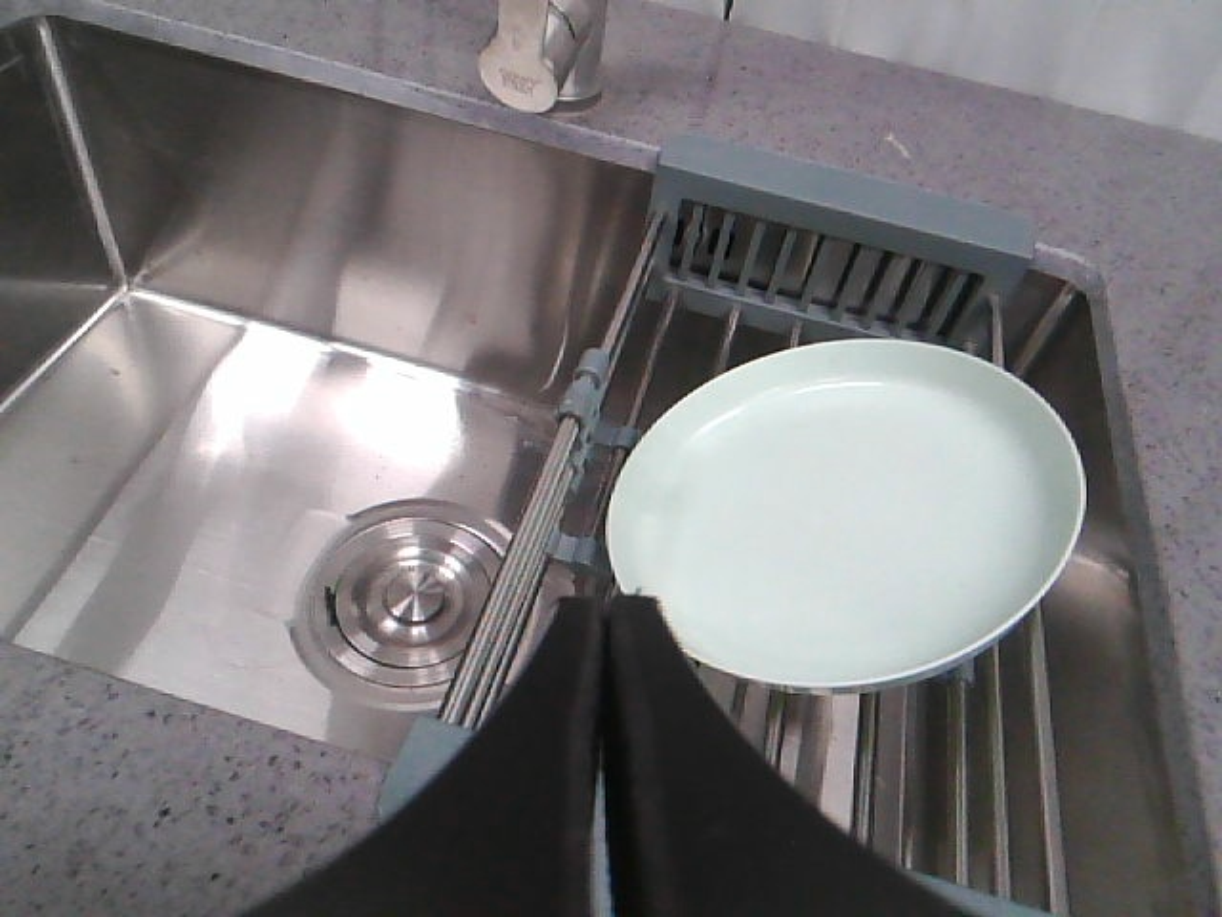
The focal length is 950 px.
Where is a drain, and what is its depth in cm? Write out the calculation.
Pixel: (396, 591)
Endpoints: (351, 692), (434, 501)
Size in pixels = sqrt((434 - 351)^2 + (692 - 501)^2) = 208 px
Real size: about 12.5 cm
Distance from the camera = focal length * real size / size in pixels = 950 * 12.5 / 208 = 57.1 cm
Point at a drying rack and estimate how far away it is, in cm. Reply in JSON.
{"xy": [770, 253], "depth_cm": 51.7}
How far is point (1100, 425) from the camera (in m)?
0.419
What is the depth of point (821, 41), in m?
0.612
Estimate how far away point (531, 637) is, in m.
0.359
